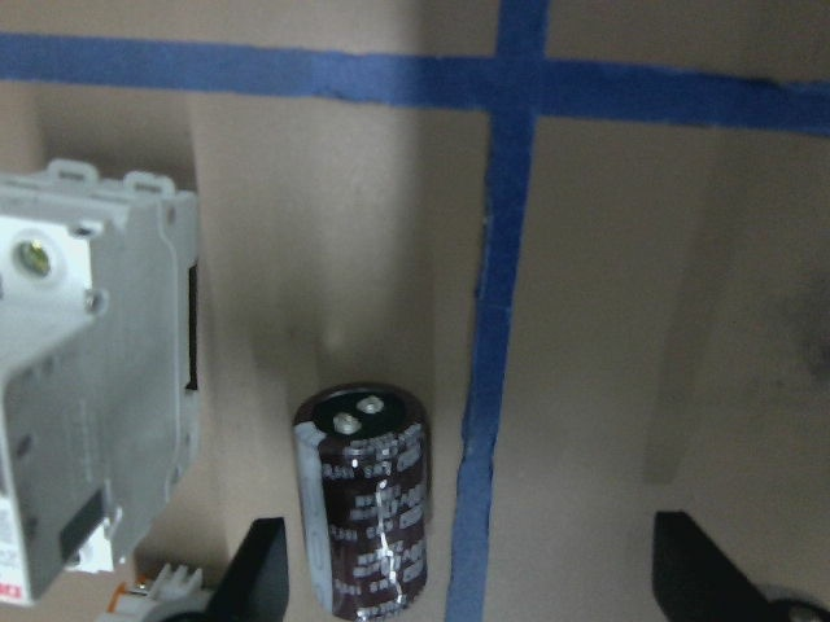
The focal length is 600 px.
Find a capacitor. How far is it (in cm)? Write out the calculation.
Position in the image: (363, 513)
Opposite edges: (301, 508), (429, 497)
Size in the image = sqrt((429 - 301)^2 + (508 - 497)^2) = 128 px
Actual size: about 3.0 cm
Distance = focal length * actual size / size in the image = 600 * 3.0 / 128 = 14.1 cm
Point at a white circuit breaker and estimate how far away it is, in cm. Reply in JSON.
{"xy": [79, 390], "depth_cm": 10.5}
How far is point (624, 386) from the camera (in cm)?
14.9
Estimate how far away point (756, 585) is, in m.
0.168
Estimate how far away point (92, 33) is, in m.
0.129
